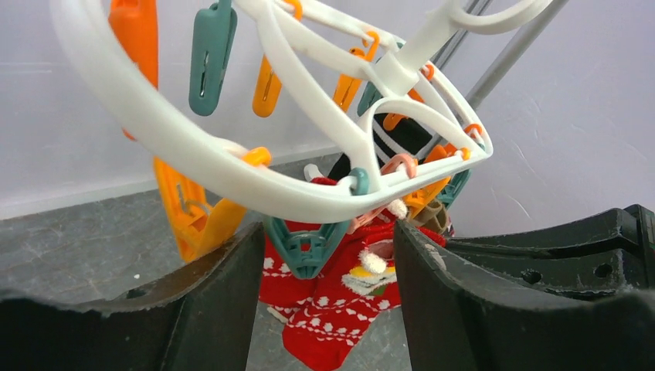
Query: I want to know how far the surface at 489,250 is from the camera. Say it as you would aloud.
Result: Twenty-one centimetres
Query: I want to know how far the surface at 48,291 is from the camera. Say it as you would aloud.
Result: Forty-five centimetres
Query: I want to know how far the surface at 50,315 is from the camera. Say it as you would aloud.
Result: Four centimetres
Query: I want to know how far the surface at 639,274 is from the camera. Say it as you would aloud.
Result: Fifteen centimetres
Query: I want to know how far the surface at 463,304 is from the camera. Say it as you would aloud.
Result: Seven centimetres
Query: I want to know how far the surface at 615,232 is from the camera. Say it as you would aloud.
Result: Sixteen centimetres
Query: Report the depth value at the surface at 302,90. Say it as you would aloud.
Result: Thirteen centimetres
